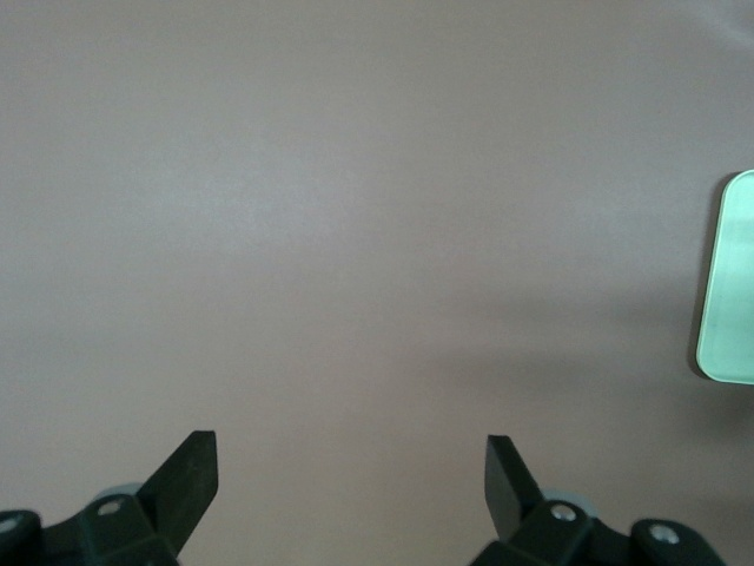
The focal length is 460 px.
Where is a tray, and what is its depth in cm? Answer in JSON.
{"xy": [731, 283], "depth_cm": 57.1}
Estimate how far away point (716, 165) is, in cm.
56.4
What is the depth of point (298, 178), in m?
0.583
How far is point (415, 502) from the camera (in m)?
0.612
